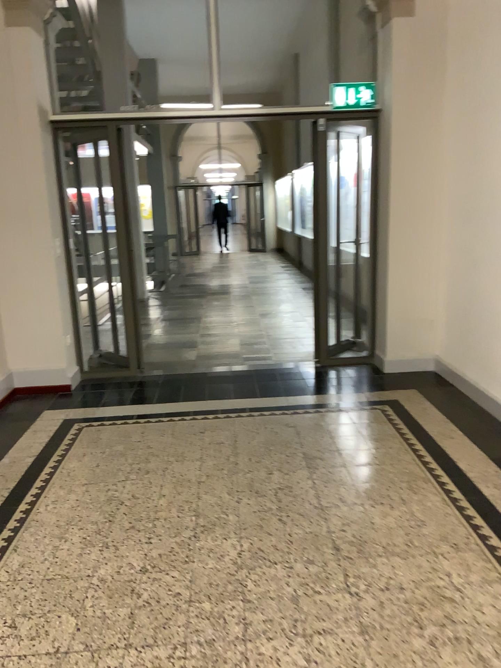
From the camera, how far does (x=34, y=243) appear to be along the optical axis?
14.4ft

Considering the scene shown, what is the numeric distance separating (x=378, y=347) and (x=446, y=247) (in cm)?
101

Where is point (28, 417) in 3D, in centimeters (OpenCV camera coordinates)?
(-162, 62, 404)

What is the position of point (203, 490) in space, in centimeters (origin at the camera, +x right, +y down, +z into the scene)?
(-25, 82, 288)

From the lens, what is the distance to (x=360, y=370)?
15.7ft

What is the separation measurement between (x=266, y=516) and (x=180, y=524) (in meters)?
0.40

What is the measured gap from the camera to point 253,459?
322 centimetres

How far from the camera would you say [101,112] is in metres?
4.52

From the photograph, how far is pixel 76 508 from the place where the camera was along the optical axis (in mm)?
2758

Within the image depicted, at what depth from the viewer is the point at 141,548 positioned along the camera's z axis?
2.41m

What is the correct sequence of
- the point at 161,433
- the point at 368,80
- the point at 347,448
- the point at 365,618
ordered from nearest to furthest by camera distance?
1. the point at 365,618
2. the point at 347,448
3. the point at 161,433
4. the point at 368,80

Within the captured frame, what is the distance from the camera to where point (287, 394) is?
4.33 metres

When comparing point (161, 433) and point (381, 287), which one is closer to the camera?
point (161, 433)

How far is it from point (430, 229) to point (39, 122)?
321 cm

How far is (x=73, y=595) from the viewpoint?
2.14 m

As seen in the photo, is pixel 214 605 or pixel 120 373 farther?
pixel 120 373

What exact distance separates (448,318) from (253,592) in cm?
310

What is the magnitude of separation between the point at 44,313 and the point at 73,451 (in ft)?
5.05

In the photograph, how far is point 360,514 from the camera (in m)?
2.61

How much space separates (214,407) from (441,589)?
2.24m

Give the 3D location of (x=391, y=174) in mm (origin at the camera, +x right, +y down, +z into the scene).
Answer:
(1116, -1254, 4434)

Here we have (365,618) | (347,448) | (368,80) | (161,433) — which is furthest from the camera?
(368,80)

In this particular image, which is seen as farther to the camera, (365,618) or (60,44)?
(60,44)
